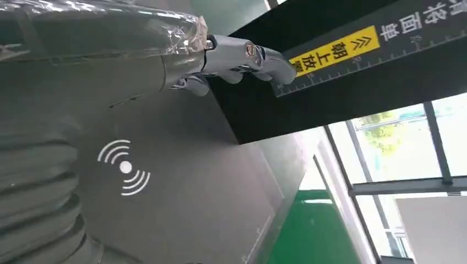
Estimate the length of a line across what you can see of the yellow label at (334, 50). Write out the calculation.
Actual span ≈ 2.0 cm
Endpoints: (331, 42), (339, 61)
Span in the image = √((339 - 331)² + (61 - 42)²) = 21 px
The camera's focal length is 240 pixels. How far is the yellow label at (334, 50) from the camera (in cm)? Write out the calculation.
Distance from the camera = focal length × actual span / span in the image = 240 × 2.0 / 21 = 22.9 cm
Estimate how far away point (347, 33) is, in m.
0.224
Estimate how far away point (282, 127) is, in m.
0.306
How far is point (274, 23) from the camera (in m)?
0.253
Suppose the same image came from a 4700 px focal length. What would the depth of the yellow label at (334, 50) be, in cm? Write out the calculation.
Distance from the camera = focal length × actual span / span in the image = 4700 × 2.0 / 21 = 447.6 cm
